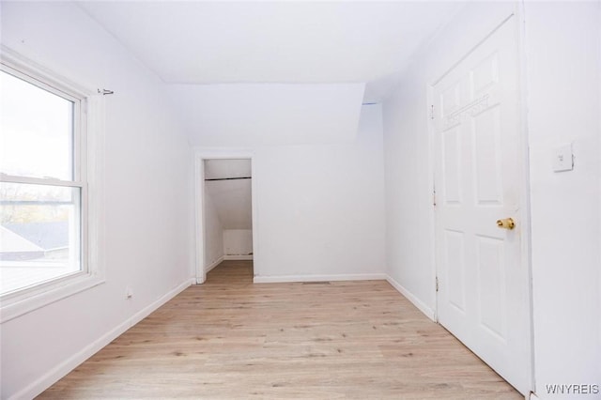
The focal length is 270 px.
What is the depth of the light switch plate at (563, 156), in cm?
117.3
